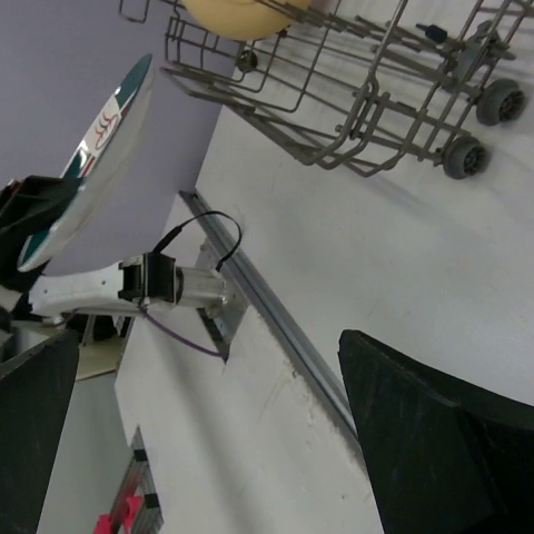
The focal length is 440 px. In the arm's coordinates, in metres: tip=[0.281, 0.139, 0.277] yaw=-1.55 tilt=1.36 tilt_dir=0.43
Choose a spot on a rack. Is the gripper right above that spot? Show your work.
Rack: pixel (398, 75)
Going straight down, the gripper lands: right of the image
Offset right in the image: about -0.111 m
Offset up in the image: about 0.296 m
Image right, in the arm's axes = (cos(yaw), sin(yaw)) = (cos(-1.55), sin(-1.55)) = (0.021, -1.000)
Image up, in the arm's axes = (-sin(yaw), cos(yaw)) = (1.000, 0.021)
Move = offset right * image right + offset up * image up = -0.111 * (0.021, -1.000) + 0.296 * (1.000, 0.021) = (0.294, 0.117) m
Goal = tip + move = (0.281, 0.139) + (0.294, 0.117) = (0.575, 0.256) m
Length of the move = sqrt(0.294^2 + 0.117^2) = 0.316 m
Lined up (within 0.02 m)? 0.316 >= 0.02, so no
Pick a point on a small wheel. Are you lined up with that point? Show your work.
Small wheel: pixel (502, 100)
Going straight down, the gripper lands: right of the image
Offset right in the image: about -0.012 m
Offset up in the image: about 0.192 m
Image right, in the arm's axes = (cos(yaw), sin(yaw)) = (cos(-1.55), sin(-1.55)) = (0.021, -1.000)
Image up, in the arm's axes = (-sin(yaw), cos(yaw)) = (1.000, 0.021)
Move = offset right * image right + offset up * image up = -0.012 * (0.021, -1.000) + 0.192 * (1.000, 0.021) = (0.192, 0.016) m
Goal = tip + move = (0.281, 0.139) + (0.192, 0.016) = (0.473, 0.155) m
Length of the move = sqrt(0.192^2 + 0.016^2) = 0.193 m
Lined up (within 0.02 m)? 0.193 >= 0.02, so no
